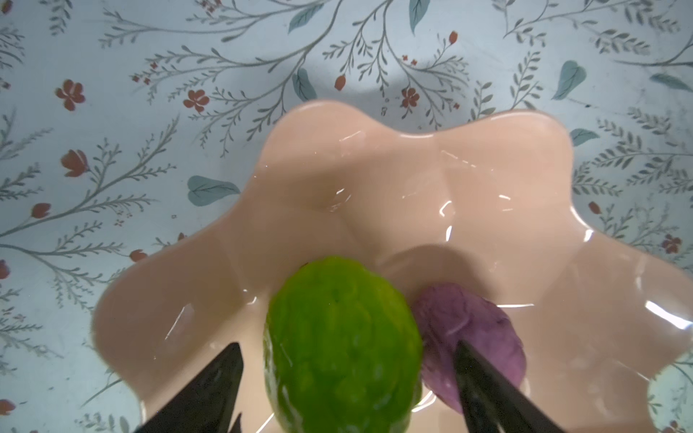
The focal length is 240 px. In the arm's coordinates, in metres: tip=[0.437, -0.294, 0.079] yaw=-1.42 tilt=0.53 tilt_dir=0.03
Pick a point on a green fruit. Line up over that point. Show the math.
Green fruit: at (343, 345)
Spot straight below the gripper: (344, 357)
Gap right in the image ≈ -0.001 m
Gap up in the image ≈ 0.009 m
Image right, in the arm's axes = (cos(yaw), sin(yaw)) = (cos(-1.42), sin(-1.42)) = (0.150, -0.989)
Image up, in the arm's axes = (-sin(yaw), cos(yaw)) = (0.989, 0.150)
Move = gap right × image right + gap up × image up = -0.001 × (0.150, -0.989) + 0.009 × (0.989, 0.150) = (0.009, 0.002) m
Target = tip + move = (0.437, -0.294) + (0.009, 0.002) = (0.446, -0.292) m
Length of the move = √(0.009² + 0.002²) = 0.009 m
Lined up to begin with (within 0.02 m)? 0.009 < 0.02, so yes
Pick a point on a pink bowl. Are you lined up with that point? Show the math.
Pink bowl: at (374, 169)
Spot straight below the gripper: (344, 357)
Gap right in the image ≈ 0.016 m
Gap up in the image ≈ 0.073 m
Image right, in the arm's axes = (cos(yaw), sin(yaw)) = (cos(-1.42), sin(-1.42)) = (0.150, -0.989)
Image up, in the arm's axes = (-sin(yaw), cos(yaw)) = (0.989, 0.150)
Move = gap right × image right + gap up × image up = 0.016 × (0.150, -0.989) + 0.073 × (0.989, 0.150) = (0.075, -0.005) m
Target = tip + move = (0.437, -0.294) + (0.075, -0.005) = (0.512, -0.299) m
Length of the move = √(0.075² + (-0.005)²) = 0.075 m
Lined up (within 0.02 m)? 0.075 ≥ 0.02, so no
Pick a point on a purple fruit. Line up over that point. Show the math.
Purple fruit: at (468, 329)
Spot straight below the gripper: (344, 357)
Gap right in the image ≈ 0.056 m
Gap up in the image ≈ 0.005 m
Image right, in the arm's axes = (cos(yaw), sin(yaw)) = (cos(-1.42), sin(-1.42)) = (0.150, -0.989)
Image up, in the arm's axes = (-sin(yaw), cos(yaw)) = (0.989, 0.150)
Move = gap right × image right + gap up × image up = 0.056 × (0.150, -0.989) + 0.005 × (0.989, 0.150) = (0.013, -0.055) m
Target = tip + move = (0.437, -0.294) + (0.013, -0.055) = (0.450, -0.349) m
Length of the move = √(0.013² + (-0.055)²) = 0.057 m
Lined up to begin with (within 0.02 m)? 0.057 ≥ 0.02, so no
